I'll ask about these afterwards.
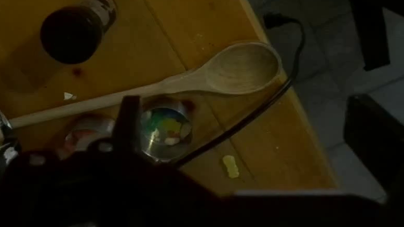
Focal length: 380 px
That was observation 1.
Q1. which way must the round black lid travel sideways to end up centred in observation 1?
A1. right

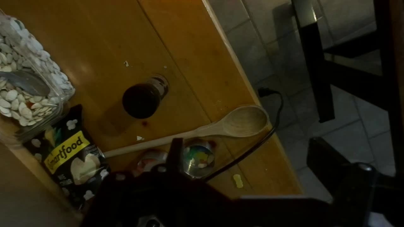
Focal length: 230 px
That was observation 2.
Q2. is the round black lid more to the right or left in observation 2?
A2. left

